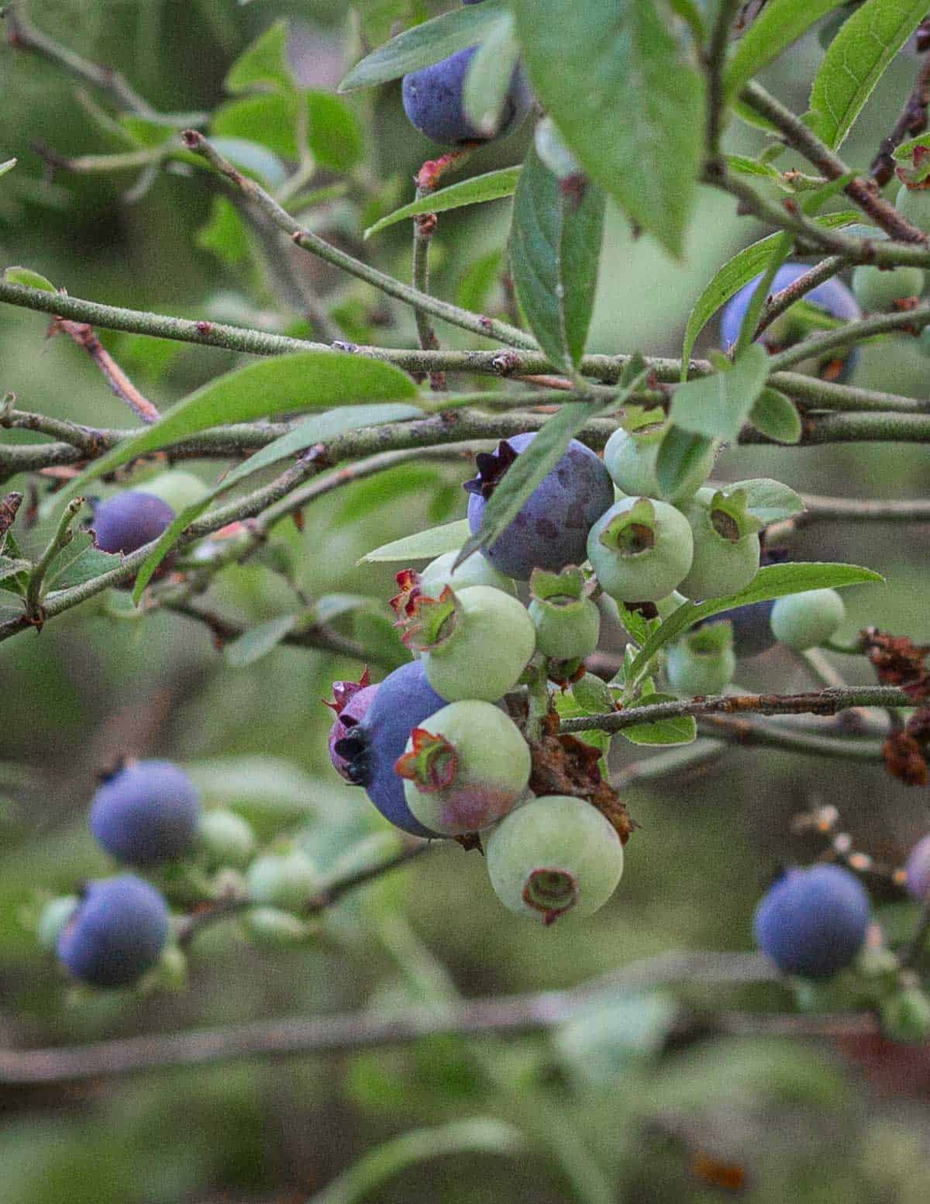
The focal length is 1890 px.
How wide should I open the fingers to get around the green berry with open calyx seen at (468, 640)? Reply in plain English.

Something like 1 centimeter.

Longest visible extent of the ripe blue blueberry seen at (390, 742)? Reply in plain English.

I'd put the ripe blue blueberry seen at (390, 742) at 1 centimeter.

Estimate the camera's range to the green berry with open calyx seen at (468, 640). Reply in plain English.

Depth: 14 centimeters.

